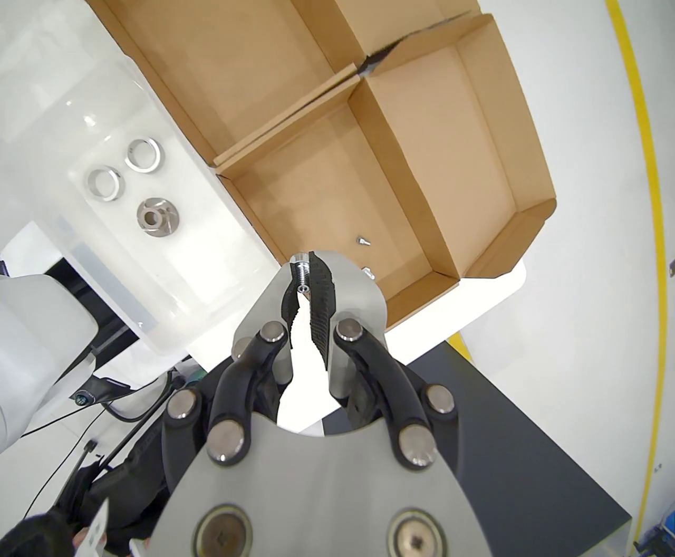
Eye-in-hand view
Query: The threaded bolt located at x=299, y=269 vs the flanged hub located at x=155, y=215, which is nearer the lens?
Result: The threaded bolt.
Query: How much distance separates the camera from pixel x=268, y=191?
Result: Around 37.6 cm.
Query: Tell me the distance between the flanged hub located at x=155, y=215 and the threaded bolt located at x=299, y=269.
Result: Around 32.8 cm.
